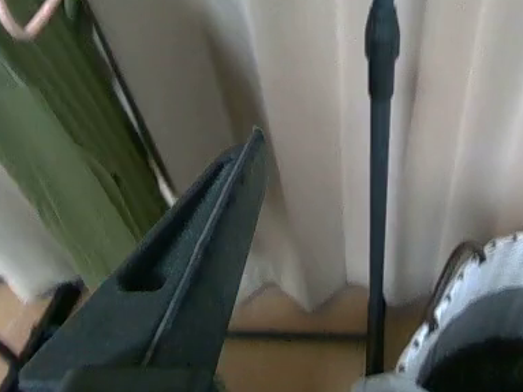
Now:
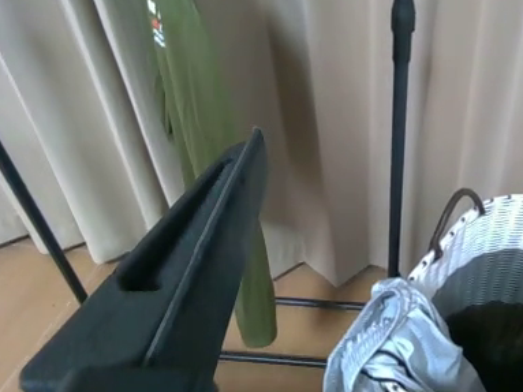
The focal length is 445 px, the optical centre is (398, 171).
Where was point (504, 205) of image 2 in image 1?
[508, 247]
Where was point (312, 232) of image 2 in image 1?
[279, 255]
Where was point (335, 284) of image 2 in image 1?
[308, 310]
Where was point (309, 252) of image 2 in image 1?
[277, 274]
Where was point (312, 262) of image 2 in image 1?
[281, 284]
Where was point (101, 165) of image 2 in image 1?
[7, 201]
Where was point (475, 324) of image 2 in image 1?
[471, 361]
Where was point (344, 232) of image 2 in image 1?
[317, 256]
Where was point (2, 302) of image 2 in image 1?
out of view
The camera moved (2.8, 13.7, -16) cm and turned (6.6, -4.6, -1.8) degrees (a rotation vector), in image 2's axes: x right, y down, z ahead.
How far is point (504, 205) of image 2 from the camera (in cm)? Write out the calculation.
Match in image 1: (508, 247)
Lens distortion: small
With the camera's turn undone = (508, 247) rotated by (-6.6, 4.6, 1.8) degrees = (547, 308)
Parallax in y = 308 − 205 = 103 px
Pixels from centre = 308 − 171 = 137 px
Depth = (focal length × move down − pixels from centre × move ahead) / parallax = (445 × 13.7 − 137 × (-16)) / 103 = (6096.5 − (-2192)) / 103 = 8288.5 / 103 = 80.5 cm
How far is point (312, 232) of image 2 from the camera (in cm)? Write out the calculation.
Match in image 1: (279, 255)
Lens distortion: small
With the camera's turn undone = (279, 255) rotated by (-6.6, 4.6, 1.8) degrees = (310, 304)
Parallax in y = 304 − 232 = 72 px
Pixels from centre = 304 − 171 = 133 px
Depth = (focal length × move down − pixels from centre × move ahead) / parallax = (445 × 13.7 − 133 × (-16)) / 72 = (6096.5 − (-2128)) / 72 = 8224.5 / 72 = 114.2 cm
